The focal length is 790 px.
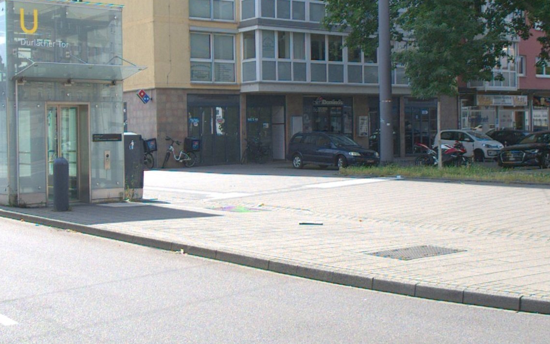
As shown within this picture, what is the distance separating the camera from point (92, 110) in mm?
17288

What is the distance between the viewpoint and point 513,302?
746cm

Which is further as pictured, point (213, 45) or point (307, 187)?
point (213, 45)

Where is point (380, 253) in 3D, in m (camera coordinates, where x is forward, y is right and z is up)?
(10.27, 1.34, -0.99)

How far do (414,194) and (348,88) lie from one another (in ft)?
68.2

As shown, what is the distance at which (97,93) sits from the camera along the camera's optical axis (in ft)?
56.9

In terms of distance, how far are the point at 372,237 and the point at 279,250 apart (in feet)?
6.86

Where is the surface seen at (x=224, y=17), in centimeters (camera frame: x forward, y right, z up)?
(3551, -229, 671)

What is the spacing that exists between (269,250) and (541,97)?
43092 millimetres

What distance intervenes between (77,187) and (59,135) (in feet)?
4.10

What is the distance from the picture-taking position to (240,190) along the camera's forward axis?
2075 centimetres

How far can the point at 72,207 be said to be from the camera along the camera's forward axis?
1529cm

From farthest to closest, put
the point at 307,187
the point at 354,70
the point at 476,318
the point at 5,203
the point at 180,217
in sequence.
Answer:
1. the point at 354,70
2. the point at 307,187
3. the point at 5,203
4. the point at 180,217
5. the point at 476,318

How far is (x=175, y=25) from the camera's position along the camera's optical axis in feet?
110

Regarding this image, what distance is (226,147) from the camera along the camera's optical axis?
117ft

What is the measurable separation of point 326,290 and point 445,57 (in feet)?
52.8

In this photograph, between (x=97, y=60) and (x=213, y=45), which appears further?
(x=213, y=45)

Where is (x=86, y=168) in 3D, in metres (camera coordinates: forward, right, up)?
(17.41, -4.23, 0.07)

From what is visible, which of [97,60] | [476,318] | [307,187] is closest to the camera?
[476,318]

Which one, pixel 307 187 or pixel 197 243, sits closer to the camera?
pixel 197 243

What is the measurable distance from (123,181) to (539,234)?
931 cm

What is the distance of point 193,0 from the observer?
3440 centimetres

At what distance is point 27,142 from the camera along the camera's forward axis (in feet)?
53.6
